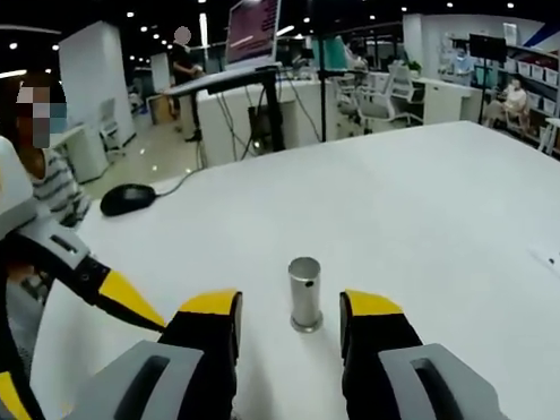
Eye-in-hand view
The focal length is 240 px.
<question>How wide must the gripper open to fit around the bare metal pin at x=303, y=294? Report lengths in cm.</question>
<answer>1.7cm</answer>
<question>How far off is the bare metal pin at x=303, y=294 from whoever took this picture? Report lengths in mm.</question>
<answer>134mm</answer>
